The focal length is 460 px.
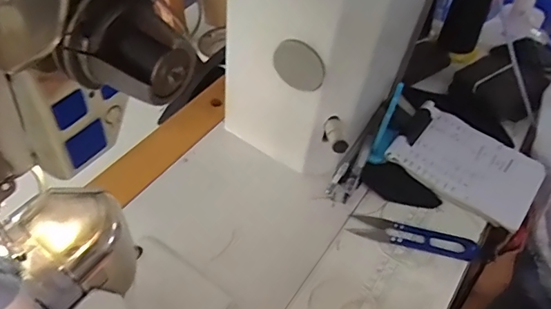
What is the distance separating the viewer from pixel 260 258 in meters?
0.416

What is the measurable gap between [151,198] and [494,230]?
1.092 feet

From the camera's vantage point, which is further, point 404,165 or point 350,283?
point 404,165

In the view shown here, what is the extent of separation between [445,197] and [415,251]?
0.071 m

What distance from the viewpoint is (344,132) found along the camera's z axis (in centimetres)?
43.7

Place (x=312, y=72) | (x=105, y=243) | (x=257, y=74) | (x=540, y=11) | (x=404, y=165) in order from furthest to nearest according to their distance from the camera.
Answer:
(x=540, y=11)
(x=404, y=165)
(x=257, y=74)
(x=312, y=72)
(x=105, y=243)

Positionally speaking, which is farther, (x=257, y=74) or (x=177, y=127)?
(x=177, y=127)

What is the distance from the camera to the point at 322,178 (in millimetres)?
482

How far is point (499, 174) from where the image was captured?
47.0 cm

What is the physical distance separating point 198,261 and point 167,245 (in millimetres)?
32

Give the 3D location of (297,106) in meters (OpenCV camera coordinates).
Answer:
(0.020, -0.045, 0.432)

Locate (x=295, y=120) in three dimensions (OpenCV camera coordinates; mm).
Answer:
(19, -33, 445)

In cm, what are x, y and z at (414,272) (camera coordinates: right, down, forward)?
(12.6, 10.6, 41.5)

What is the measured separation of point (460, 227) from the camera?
445 mm

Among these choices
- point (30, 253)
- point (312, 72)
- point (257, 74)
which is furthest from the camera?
point (257, 74)

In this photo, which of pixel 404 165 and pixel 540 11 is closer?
pixel 404 165

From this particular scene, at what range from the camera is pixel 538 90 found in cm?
52.8

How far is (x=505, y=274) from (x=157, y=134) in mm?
435

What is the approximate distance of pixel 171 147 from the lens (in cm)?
56.7

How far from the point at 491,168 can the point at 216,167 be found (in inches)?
11.23

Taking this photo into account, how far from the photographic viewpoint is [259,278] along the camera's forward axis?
1.320ft

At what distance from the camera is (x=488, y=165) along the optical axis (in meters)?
0.480

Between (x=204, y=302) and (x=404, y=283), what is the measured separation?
0.175 m
